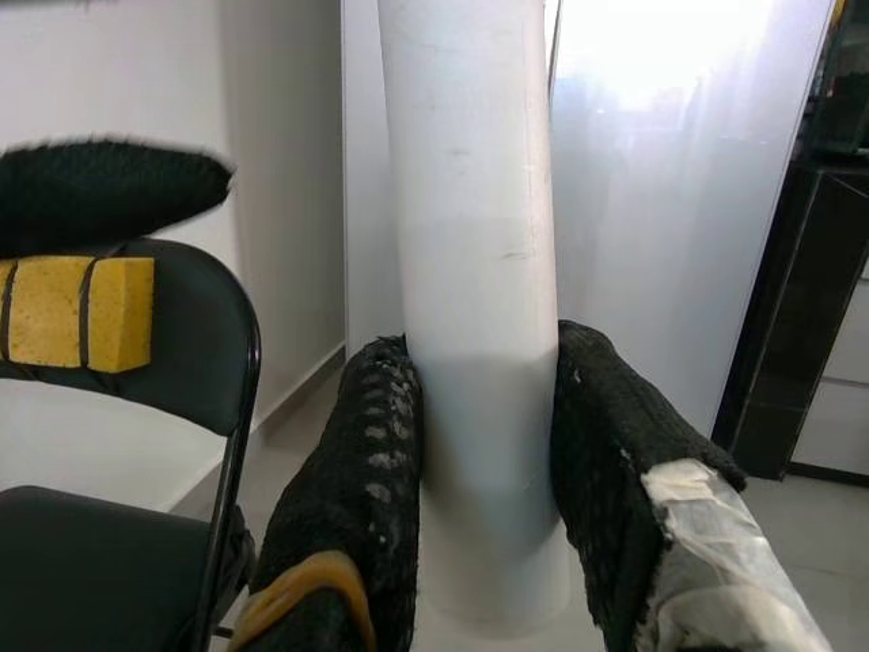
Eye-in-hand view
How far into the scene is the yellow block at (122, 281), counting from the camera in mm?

approximately 568 millimeters

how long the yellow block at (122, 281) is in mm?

approximately 118 millimeters

